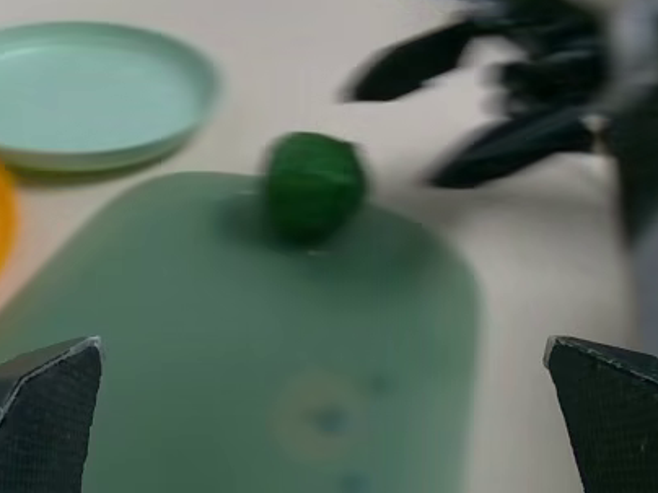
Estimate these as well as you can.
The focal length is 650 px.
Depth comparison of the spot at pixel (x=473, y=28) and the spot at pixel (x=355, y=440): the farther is the spot at pixel (x=473, y=28).
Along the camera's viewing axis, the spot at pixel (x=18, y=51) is 46.3 centimetres out.
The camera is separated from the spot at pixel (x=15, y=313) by 27.9 centimetres.
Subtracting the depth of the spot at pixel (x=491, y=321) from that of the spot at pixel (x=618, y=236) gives 8.2 centimetres.
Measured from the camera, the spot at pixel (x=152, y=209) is 35.4 centimetres away.
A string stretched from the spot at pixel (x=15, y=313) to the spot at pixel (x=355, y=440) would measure 16.1 centimetres.
